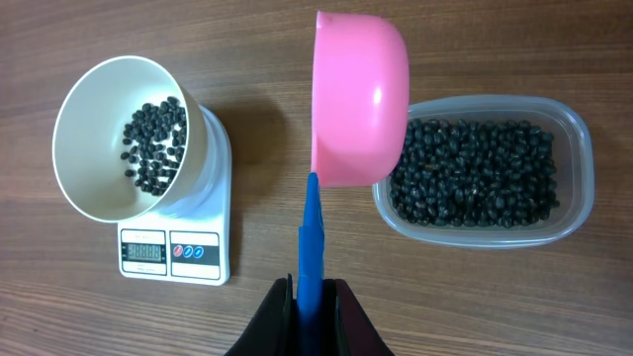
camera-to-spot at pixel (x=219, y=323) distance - 381 mm
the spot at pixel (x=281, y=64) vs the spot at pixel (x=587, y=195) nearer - the spot at pixel (x=587, y=195)
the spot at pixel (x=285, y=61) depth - 389 mm
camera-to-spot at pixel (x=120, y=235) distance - 403 mm
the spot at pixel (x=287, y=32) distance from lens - 392 mm
